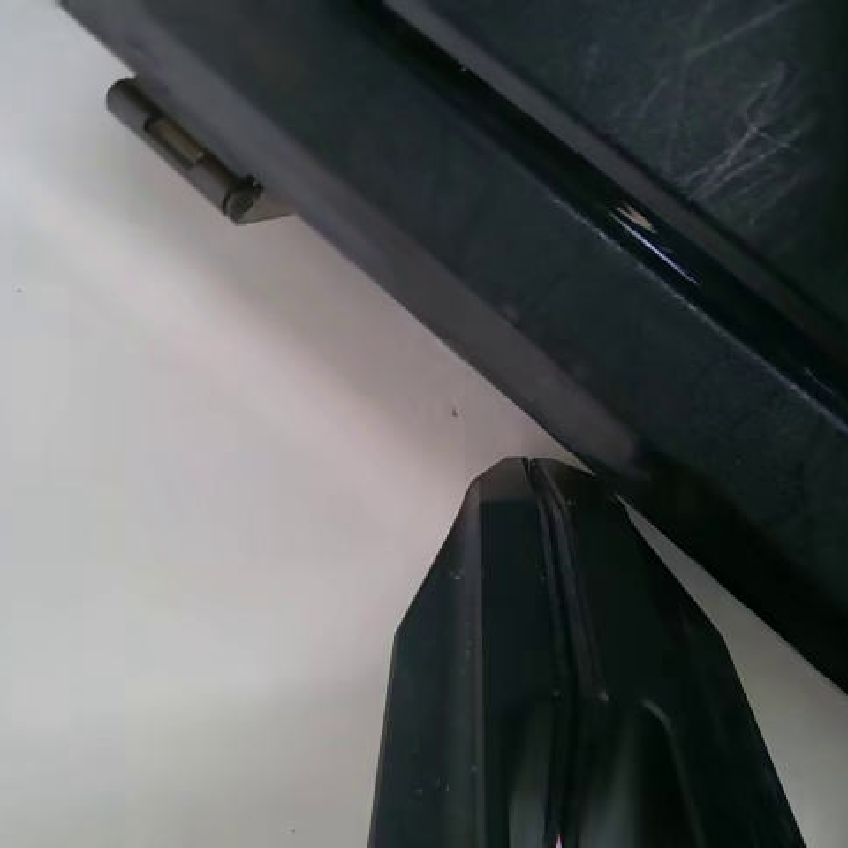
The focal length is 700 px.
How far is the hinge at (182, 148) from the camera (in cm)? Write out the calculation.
True size ≈ 2.7 cm
Edges: (109, 88), (268, 220)
Apparent size = √((268 - 109)² + (220 - 88)²) = 207 px
Depth = focal length × true size / apparent size = 700 × 2.7 / 207 = 9.1 cm
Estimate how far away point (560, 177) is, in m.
0.064
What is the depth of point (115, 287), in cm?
10.8
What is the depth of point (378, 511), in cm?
10.1
